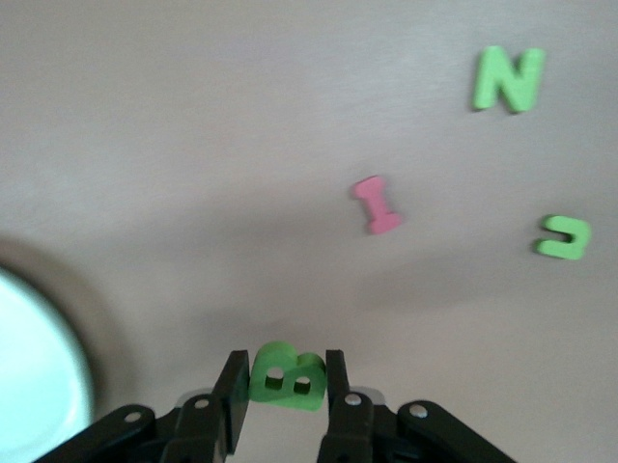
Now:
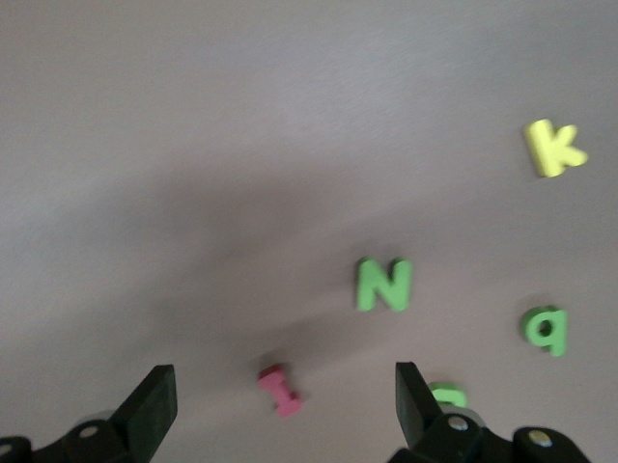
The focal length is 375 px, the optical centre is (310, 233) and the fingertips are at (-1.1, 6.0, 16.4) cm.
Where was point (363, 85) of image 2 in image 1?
out of view
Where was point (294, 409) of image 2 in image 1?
[393, 225]
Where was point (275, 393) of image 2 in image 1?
[369, 204]
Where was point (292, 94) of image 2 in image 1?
out of view
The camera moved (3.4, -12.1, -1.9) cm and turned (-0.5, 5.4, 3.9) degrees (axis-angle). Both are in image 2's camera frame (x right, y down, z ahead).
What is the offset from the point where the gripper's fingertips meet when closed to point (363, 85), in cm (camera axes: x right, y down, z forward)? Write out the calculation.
Match in image 1: out of view, so can't triangulate
Estimated depth ~ 20.1 cm
Right of the camera = (x - centre x) * depth / focal length = (363 - 310) * 20.1 / 375 = 2.8 cm
Down from the camera = (y - centre y) * depth / focal length = (85 - 233) * 20.1 / 375 = -7.9 cm
Offset = (right, down, depth) - fingertips = (2.8, -7.9, 20.1) - (-1.1, 6.0, 16.4) = (3.9, -13.9, 3.7) cm
Is that point where the fingertips would close? no
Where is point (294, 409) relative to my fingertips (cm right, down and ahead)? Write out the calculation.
Match in image 1: (393, 225)
Lens distortion: small
Without the rotation = (393, 225) rotated by (0.5, -5.4, -3.9) degrees = (356, 218)
Disparity in y = 218 - 409 = -191 px
Pixels from centre = 218 - 233 = -15 px
Depth = (focal length * move down - pixels from centre * move ahead) / disparity = (375 * (-12.1) - (-15) * (-1.9)) / (-191) = (-4537.5 - 28.5) / (-191) = -4566 / (-191) = 23.9 cm
Right of the camera = (x - centre x) * depth / focal length = (294 - 310) * 23.9 / 375 = -1.0 cm
Down from the camera = (y - centre y) * depth / focal length = (409 - 233) * 23.9 / 375 = 11.2 cm
Offset = (right, down, depth) - fingertips = (-1.0, 11.2, 23.9) - (-1.1, 6.0, 16.4) = (0.1, 5.2, 7.5) cm
Is that point where the fingertips would close? no
